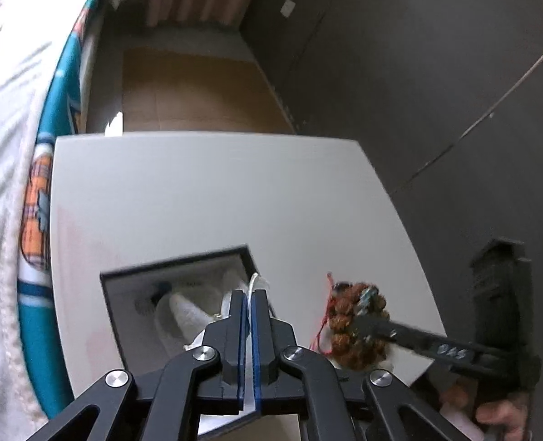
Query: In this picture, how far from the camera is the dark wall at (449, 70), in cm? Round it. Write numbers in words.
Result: fifty-six centimetres
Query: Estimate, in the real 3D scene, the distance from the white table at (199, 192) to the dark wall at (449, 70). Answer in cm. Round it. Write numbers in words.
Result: seventy-three centimetres
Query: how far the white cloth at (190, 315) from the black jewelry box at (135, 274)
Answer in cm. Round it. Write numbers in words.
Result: five centimetres
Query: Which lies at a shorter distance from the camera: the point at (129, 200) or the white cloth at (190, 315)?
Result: the white cloth at (190, 315)
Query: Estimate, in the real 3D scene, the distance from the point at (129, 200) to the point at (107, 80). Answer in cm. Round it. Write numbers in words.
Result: ninety-four centimetres
